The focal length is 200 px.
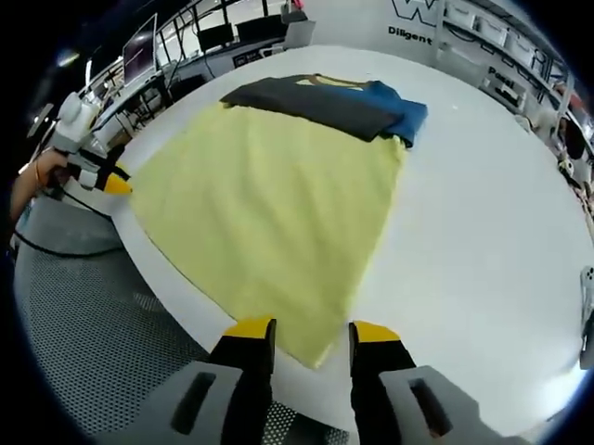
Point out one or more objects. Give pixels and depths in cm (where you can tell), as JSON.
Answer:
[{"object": "T-shirt", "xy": [269, 204], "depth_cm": 16.6}, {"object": "cable", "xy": [57, 253]}]

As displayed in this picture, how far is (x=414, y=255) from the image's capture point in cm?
13.8

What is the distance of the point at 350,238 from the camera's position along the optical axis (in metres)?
0.15

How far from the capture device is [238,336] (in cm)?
8.3

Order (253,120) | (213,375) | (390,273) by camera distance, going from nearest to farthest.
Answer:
(213,375) < (390,273) < (253,120)

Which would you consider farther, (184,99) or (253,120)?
(184,99)

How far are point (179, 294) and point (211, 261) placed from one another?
0.04 meters

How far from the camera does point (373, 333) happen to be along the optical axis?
8.8 centimetres

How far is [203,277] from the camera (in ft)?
0.46

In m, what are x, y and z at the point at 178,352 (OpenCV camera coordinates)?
(-0.103, 0.096, 0.109)

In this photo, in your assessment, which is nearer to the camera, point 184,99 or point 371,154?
point 371,154

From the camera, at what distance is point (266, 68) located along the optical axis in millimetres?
433

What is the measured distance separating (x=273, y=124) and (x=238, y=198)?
128mm

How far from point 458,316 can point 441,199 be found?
0.371 feet

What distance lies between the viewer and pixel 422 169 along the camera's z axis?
18.3cm

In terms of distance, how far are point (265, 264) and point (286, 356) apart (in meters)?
0.07

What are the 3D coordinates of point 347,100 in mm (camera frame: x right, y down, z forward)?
(62, -206, 252)

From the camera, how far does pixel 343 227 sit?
0.15 metres
